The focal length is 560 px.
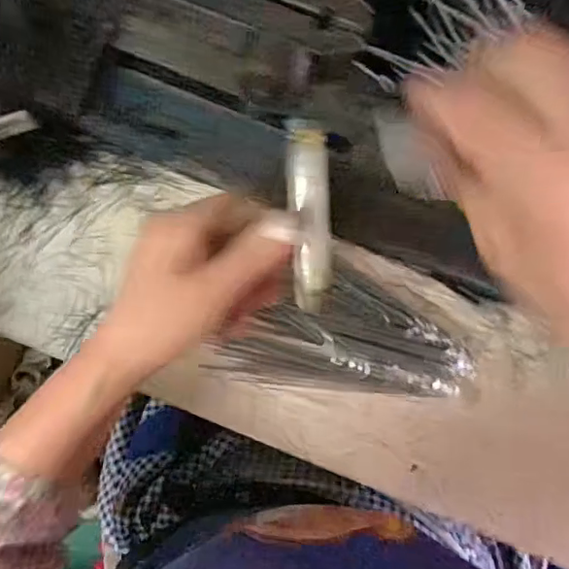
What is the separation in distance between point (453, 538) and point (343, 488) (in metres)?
0.09

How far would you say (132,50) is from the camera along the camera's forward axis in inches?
14.86

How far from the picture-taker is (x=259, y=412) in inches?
15.97

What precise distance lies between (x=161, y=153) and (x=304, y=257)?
0.566ft

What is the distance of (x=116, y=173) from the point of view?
0.42 m

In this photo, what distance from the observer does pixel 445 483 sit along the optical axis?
1.335ft

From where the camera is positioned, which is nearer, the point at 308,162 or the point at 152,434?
the point at 308,162

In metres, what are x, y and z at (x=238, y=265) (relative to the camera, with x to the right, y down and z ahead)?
(-0.023, -0.009, 0.275)

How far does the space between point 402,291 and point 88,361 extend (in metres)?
0.24

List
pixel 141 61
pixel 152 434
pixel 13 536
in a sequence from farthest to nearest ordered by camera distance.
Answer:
1. pixel 152 434
2. pixel 141 61
3. pixel 13 536

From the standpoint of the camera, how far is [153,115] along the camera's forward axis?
0.39 m

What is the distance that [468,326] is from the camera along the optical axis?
1.361 ft

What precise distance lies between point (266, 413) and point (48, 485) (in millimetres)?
167

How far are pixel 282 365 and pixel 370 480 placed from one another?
10.5cm

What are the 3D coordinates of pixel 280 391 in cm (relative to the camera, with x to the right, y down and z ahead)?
(-0.4, 8.0, 40.7)

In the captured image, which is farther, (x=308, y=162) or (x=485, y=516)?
(x=485, y=516)

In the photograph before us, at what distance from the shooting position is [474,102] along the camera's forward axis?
21.8 cm

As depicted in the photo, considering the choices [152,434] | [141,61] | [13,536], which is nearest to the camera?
[13,536]

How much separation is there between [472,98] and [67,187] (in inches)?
11.79

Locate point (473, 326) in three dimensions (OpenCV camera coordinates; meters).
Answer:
(0.135, 0.032, 0.414)

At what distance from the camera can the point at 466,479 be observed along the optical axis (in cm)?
40.8

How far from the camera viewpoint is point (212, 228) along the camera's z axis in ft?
0.91

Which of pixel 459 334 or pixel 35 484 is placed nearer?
pixel 35 484
